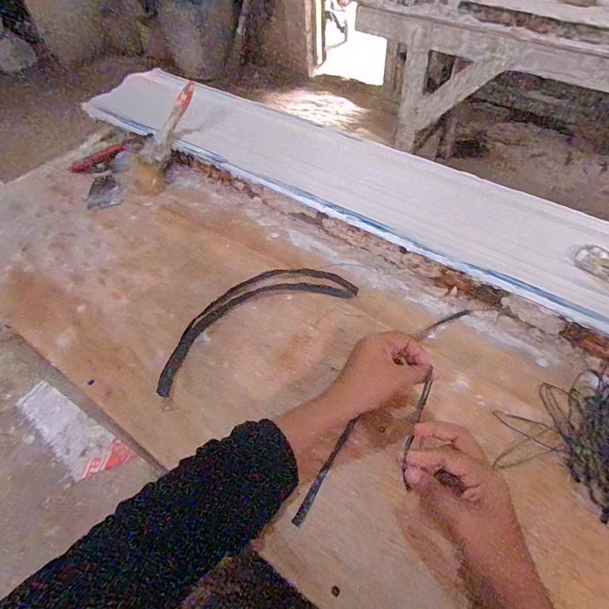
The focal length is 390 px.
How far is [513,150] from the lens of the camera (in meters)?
2.103

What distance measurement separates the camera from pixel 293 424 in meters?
0.406

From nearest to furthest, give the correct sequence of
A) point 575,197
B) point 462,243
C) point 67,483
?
point 462,243 < point 67,483 < point 575,197

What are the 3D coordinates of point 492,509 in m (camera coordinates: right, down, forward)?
(0.151, 0.164, 0.312)

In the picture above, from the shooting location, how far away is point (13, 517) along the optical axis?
3.697ft

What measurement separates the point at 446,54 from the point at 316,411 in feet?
4.197

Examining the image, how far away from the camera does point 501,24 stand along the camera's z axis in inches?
44.16

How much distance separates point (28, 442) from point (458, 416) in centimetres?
135.2

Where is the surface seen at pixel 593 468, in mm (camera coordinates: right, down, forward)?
(293, 167, 396)

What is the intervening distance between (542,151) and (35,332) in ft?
7.797

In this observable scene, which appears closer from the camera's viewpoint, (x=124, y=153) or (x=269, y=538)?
(x=269, y=538)

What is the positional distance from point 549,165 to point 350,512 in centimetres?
227.2

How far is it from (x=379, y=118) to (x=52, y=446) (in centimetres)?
228.7

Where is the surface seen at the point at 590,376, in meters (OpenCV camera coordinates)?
(0.335, 0.085, 0.455)

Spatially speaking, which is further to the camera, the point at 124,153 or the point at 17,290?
the point at 124,153

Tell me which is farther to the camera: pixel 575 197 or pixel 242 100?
pixel 575 197

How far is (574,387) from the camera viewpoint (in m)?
0.450

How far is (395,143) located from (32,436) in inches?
64.70

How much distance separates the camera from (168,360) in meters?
0.481

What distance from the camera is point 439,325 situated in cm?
51.4

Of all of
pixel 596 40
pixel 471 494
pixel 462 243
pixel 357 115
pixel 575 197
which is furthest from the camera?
pixel 357 115

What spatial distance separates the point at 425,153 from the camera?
7.064 ft

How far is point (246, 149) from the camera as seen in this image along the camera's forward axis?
76.6 cm
